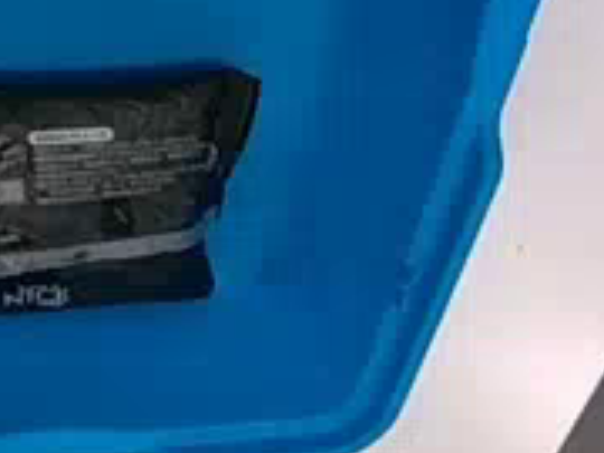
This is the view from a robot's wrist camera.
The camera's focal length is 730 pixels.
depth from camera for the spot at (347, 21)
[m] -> roughly 0.24 m
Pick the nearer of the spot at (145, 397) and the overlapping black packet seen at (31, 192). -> the overlapping black packet seen at (31, 192)
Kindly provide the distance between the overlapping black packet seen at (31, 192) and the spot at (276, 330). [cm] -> roughly 11 cm
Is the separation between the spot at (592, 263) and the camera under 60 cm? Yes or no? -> yes
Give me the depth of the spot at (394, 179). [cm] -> roughly 23 cm
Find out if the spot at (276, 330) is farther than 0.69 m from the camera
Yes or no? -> no
